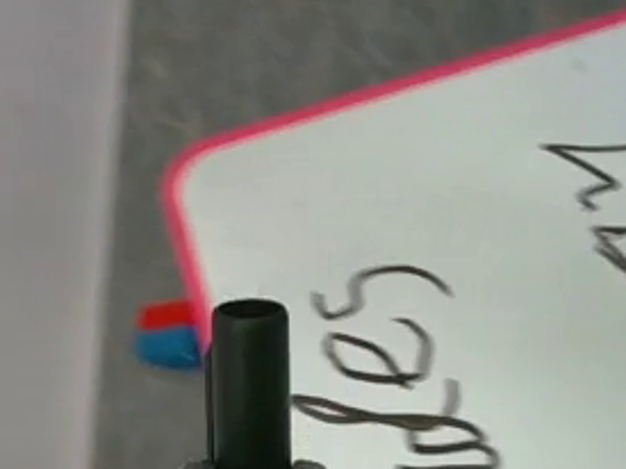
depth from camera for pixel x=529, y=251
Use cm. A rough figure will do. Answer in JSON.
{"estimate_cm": 37}
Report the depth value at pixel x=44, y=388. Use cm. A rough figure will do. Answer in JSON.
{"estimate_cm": 80}
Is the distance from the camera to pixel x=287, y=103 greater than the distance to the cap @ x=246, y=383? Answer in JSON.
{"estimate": true}
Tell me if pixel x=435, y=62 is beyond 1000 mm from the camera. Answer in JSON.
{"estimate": false}
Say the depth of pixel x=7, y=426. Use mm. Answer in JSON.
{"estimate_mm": 772}
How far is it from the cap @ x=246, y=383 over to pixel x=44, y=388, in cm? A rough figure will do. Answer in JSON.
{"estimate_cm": 71}
